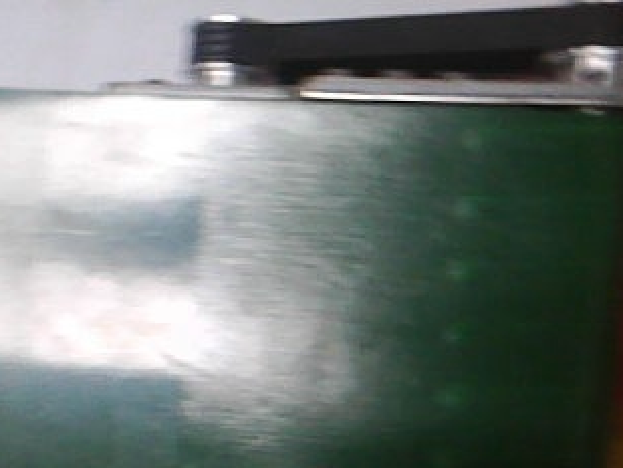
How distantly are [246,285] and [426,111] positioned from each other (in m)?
0.058

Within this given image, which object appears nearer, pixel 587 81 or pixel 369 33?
pixel 587 81

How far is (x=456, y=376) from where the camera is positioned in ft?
0.751

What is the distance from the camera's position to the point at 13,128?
0.247 m

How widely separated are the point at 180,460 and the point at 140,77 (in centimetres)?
13.9

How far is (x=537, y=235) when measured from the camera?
0.757 feet

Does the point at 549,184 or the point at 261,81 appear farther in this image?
the point at 261,81

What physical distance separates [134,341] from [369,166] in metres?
0.071

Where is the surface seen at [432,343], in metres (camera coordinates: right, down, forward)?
(0.028, 0.025, 0.230)

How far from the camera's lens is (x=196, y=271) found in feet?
0.782

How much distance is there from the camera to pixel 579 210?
0.231 meters

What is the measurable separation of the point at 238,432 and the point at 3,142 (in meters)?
0.093

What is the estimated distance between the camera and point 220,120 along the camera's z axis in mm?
242

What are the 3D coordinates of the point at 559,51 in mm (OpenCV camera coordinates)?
(57, -42, 238)

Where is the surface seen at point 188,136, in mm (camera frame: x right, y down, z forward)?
(-30, -24, 242)

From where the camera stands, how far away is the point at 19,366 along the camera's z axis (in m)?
0.240

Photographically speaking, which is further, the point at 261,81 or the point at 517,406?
the point at 261,81

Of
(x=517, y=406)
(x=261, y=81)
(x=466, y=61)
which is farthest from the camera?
(x=261, y=81)

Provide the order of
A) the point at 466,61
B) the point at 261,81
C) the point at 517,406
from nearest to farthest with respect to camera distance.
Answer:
the point at 517,406, the point at 466,61, the point at 261,81

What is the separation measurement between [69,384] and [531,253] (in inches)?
4.48

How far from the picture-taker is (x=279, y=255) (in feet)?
0.777

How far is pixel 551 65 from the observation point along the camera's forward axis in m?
0.242

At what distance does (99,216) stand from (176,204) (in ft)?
0.064
